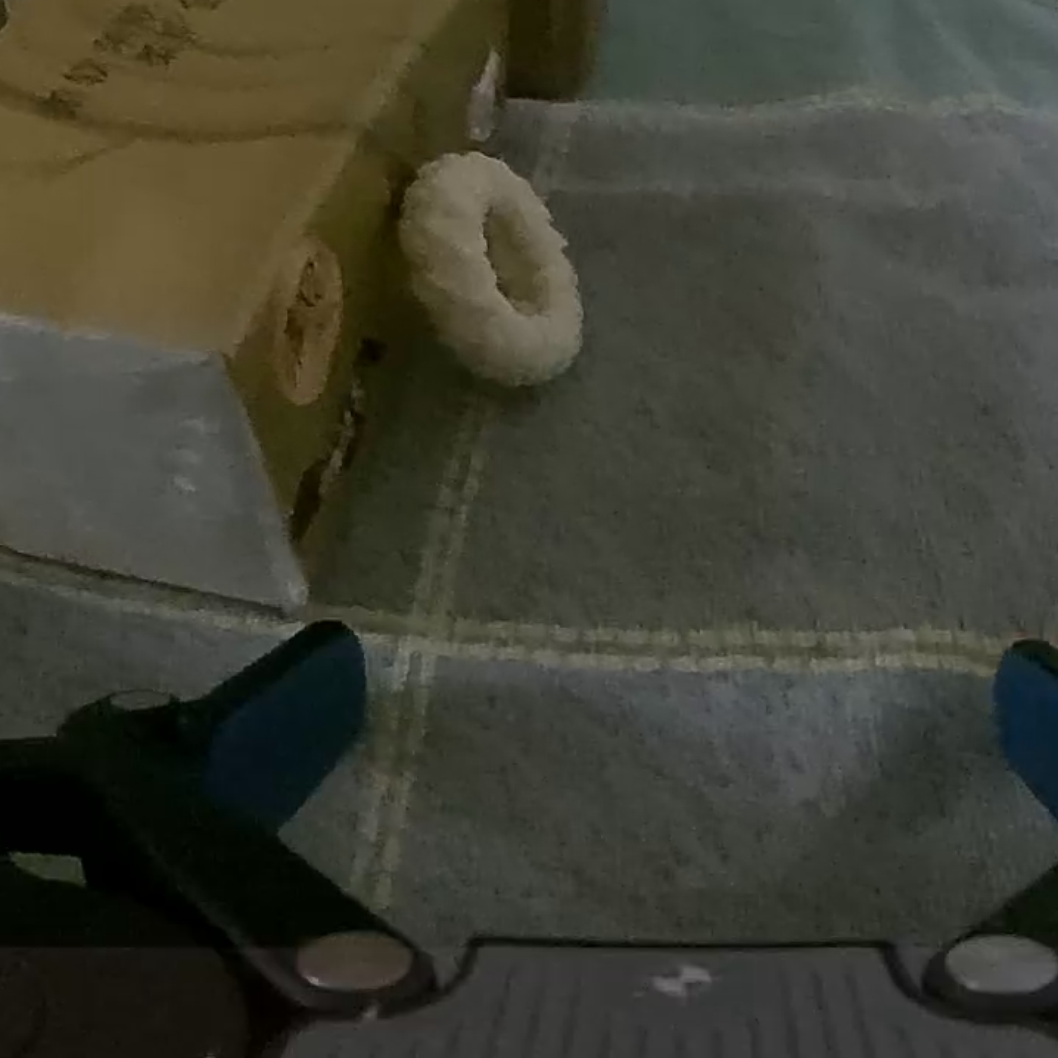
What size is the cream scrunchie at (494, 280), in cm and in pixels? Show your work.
Actual span ≈ 4.3 cm
Edge pixels: (433, 161), (548, 378)
Span in the image = √((548 - 433)² + (378 - 161)²) = 246 px
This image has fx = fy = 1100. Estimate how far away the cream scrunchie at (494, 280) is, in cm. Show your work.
Depth = focal length · actual span / span in the image = 1100 · 4.3 / 246 = 19.2 cm
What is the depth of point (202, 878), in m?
0.061
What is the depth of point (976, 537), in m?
0.180
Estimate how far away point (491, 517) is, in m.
0.178
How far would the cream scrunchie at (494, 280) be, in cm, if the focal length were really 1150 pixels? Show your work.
Depth = focal length · actual span / span in the image = 1150 · 4.3 / 246 = 20.1 cm
